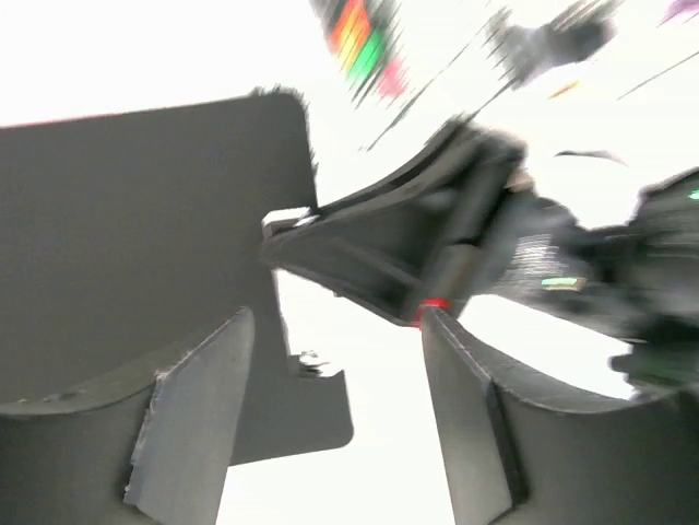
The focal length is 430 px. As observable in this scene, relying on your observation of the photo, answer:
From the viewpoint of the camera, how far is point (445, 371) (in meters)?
0.114

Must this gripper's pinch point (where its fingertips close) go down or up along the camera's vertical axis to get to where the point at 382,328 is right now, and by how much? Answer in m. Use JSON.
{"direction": "down", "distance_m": 0.045}

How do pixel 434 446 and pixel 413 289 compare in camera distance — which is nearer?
pixel 413 289

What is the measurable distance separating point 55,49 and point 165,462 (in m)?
0.427

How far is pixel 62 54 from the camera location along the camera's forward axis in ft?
1.209

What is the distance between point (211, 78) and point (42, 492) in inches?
17.45

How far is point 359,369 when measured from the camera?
413 mm

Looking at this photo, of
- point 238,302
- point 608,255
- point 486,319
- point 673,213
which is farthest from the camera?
point 486,319

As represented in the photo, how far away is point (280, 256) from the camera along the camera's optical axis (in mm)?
230

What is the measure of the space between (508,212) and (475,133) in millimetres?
39

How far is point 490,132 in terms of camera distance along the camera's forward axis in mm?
187

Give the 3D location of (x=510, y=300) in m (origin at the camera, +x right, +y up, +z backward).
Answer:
(0.085, -0.017, -0.230)

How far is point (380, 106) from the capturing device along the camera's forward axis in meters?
0.512

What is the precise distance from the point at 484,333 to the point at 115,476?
471 millimetres

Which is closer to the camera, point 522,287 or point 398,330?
point 522,287

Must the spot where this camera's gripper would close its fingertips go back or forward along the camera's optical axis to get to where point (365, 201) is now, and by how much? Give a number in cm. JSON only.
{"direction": "forward", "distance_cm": 7.5}

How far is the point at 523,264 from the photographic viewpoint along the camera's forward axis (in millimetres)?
220

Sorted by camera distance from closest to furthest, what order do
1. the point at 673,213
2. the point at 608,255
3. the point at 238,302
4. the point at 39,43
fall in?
the point at 673,213
the point at 608,255
the point at 238,302
the point at 39,43

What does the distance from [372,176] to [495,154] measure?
0.997ft

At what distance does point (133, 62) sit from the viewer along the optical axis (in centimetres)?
39.5

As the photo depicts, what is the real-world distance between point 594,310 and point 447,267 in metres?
0.088

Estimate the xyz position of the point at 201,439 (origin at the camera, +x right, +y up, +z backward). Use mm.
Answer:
(-35, -40, -99)

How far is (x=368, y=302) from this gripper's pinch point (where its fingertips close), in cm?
8.2

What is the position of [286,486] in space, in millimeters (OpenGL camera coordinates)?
(-55, -182, -357)

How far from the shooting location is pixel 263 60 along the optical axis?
45.7 centimetres

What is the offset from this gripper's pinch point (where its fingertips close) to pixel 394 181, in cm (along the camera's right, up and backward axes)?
(2.9, 6.3, -8.1)

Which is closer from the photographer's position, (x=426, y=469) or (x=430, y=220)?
(x=430, y=220)
